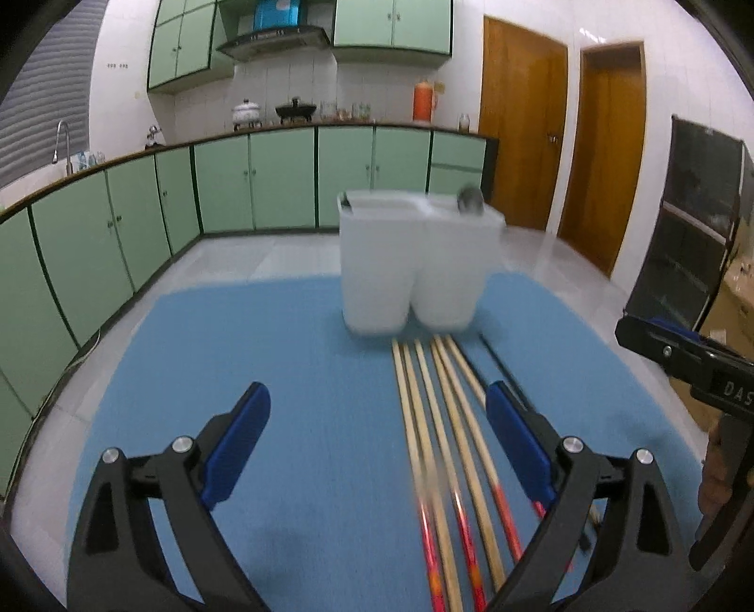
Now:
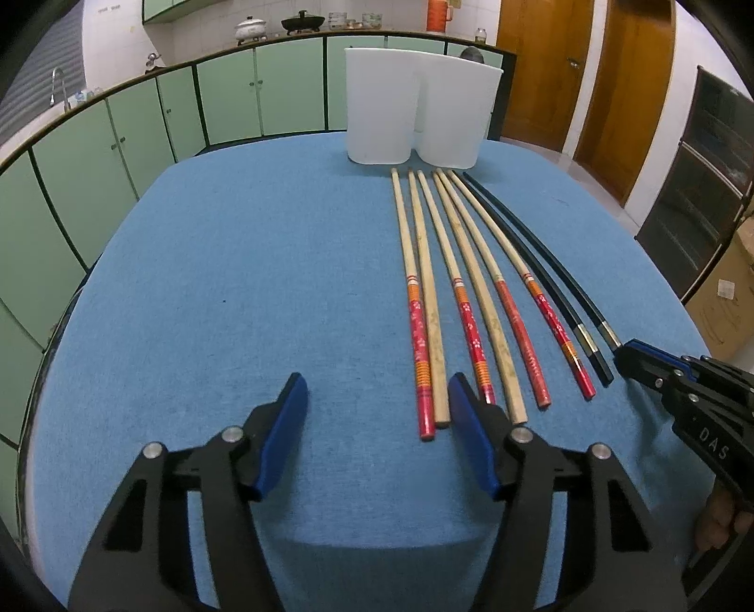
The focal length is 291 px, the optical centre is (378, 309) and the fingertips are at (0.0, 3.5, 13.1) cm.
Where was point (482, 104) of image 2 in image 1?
[482, 261]
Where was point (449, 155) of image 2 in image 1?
[446, 316]
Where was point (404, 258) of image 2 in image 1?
[413, 477]
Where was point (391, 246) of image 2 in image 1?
[399, 456]
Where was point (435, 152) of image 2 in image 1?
[433, 314]
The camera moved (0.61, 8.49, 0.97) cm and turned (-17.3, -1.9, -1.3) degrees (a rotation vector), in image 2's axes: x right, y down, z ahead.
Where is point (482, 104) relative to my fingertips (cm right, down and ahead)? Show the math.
Same point in image 1: (482, 261)
Lens distortion: too large to triangulate
Depth: about 21.7 cm
Right of the camera: about 10.1 cm
Down from the camera: about -20.0 cm
Offset = (right, down, depth) - fingertips = (10.1, -20.0, 21.7) - (0.0, 3.5, 13.1) = (10.1, -23.5, 8.6) cm
Between the fingers? no
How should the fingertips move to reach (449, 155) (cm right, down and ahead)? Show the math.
Same point in image 1: (446, 316)
Lens distortion: too large to triangulate
Depth: about 26.6 cm
Right of the camera: about 7.4 cm
Down from the camera: about -16.2 cm
Offset = (right, down, depth) - fingertips = (7.4, -16.2, 26.6) - (0.0, 3.5, 13.1) = (7.4, -19.7, 13.5) cm
Between the fingers? no
